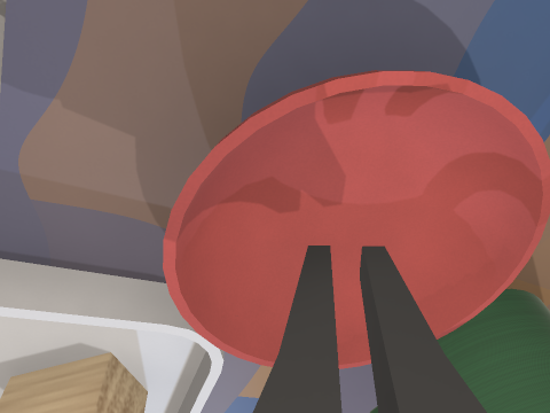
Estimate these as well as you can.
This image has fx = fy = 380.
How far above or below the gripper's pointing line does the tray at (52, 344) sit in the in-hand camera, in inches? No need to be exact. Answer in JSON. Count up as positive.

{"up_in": -2}

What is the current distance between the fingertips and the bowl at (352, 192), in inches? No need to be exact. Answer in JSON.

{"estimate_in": 1}

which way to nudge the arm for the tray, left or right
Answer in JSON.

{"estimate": "left"}

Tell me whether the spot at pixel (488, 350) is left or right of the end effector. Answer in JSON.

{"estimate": "right"}

